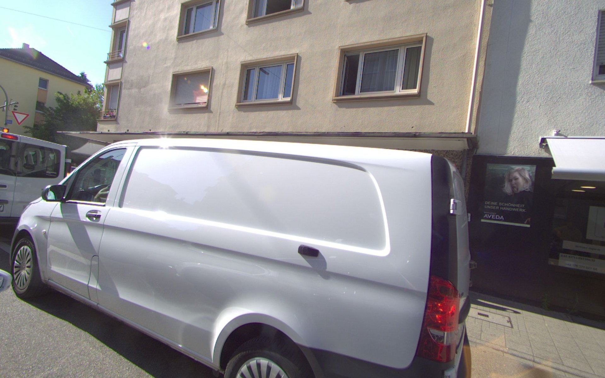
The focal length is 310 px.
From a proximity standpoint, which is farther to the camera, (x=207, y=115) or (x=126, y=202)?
(x=207, y=115)

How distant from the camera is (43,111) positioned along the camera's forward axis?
3522cm

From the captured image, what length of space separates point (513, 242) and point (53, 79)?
50466mm

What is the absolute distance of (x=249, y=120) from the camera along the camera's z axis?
10.2 metres

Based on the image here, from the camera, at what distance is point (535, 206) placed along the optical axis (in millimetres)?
6105

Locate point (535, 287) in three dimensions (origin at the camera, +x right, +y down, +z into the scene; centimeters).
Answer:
(448, 168, 602)

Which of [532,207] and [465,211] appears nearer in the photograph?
[465,211]

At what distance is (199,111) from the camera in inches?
452

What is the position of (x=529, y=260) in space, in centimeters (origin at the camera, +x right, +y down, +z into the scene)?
(442, 119, 609)

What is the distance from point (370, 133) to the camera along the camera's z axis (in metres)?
6.85

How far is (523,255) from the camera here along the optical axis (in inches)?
244

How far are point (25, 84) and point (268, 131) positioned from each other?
43014 mm

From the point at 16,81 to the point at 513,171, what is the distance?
49402mm

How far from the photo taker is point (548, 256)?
19.5ft

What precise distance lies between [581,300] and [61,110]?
44010 mm

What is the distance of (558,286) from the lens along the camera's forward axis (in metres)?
5.82

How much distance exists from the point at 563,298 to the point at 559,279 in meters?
0.37

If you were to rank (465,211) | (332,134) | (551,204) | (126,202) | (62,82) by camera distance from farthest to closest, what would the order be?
(62,82) → (332,134) → (551,204) → (126,202) → (465,211)

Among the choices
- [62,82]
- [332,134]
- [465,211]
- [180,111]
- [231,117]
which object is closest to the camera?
[465,211]

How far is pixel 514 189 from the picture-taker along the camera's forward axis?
633 centimetres

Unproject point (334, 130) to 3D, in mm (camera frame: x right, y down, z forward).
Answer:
(844, -1758, 8532)

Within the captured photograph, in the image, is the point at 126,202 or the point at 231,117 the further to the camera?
the point at 231,117

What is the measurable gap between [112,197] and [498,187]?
22.4ft
